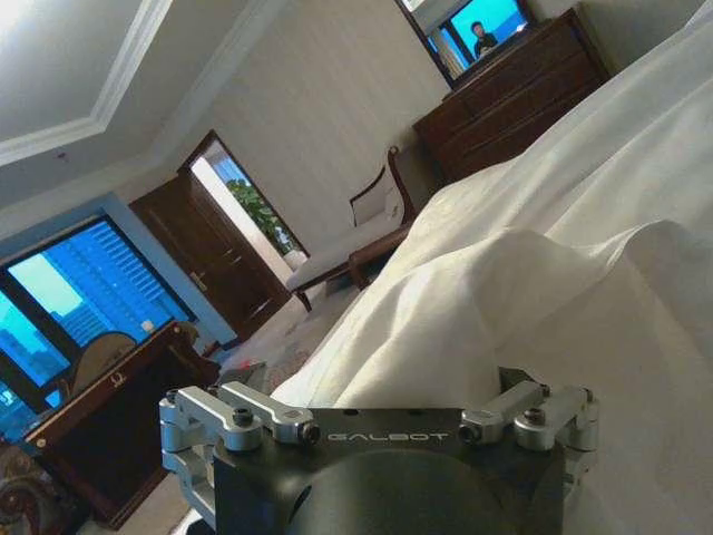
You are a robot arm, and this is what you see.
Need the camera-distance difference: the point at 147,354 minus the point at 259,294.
Around -7.3 feet.
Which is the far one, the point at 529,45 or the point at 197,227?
The point at 197,227.
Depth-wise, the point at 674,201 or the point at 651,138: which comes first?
The point at 674,201.
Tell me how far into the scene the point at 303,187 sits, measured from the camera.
Around 14.4 feet.
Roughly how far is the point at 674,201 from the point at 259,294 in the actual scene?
Around 17.0 feet.
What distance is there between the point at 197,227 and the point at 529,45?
Around 12.7 feet.
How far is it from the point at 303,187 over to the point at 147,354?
Around 7.1 feet.
